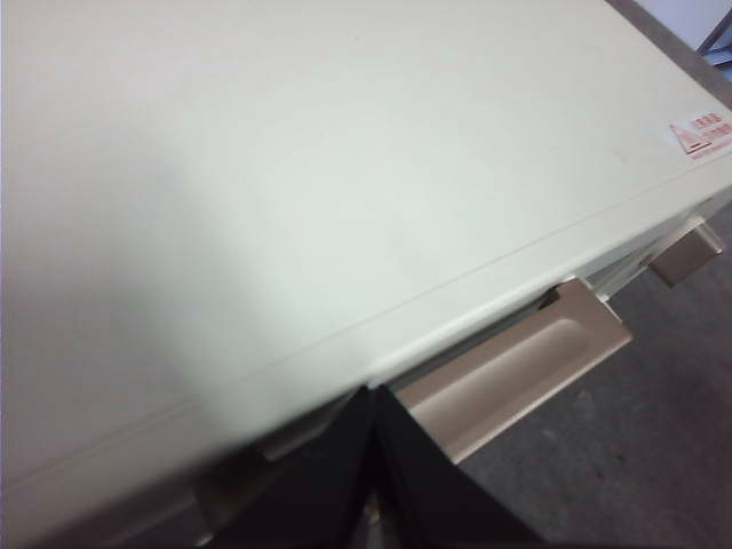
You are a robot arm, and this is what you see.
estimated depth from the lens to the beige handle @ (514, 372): 14.7 centimetres
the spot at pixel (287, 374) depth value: 11.8 centimetres
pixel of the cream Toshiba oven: (343, 172)
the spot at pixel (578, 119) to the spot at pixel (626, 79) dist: 4.9 centimetres
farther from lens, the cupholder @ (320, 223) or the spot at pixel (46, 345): cupholder not visible
